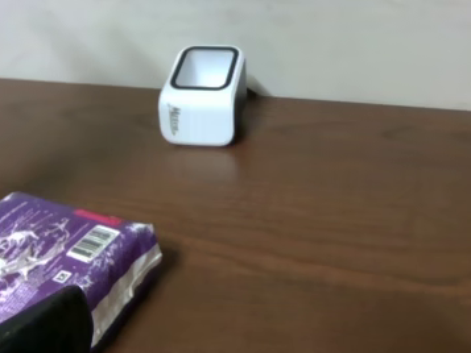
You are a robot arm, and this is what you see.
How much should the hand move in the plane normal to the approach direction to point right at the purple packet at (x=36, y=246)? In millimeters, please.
162 mm to the left / 88 mm down

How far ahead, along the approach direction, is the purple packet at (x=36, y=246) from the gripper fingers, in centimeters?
14.6 cm

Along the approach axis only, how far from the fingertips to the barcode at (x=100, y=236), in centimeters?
16.2 cm

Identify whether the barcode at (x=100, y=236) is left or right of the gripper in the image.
Left

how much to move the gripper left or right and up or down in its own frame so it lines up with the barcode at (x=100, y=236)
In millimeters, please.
128 mm to the left / 91 mm down

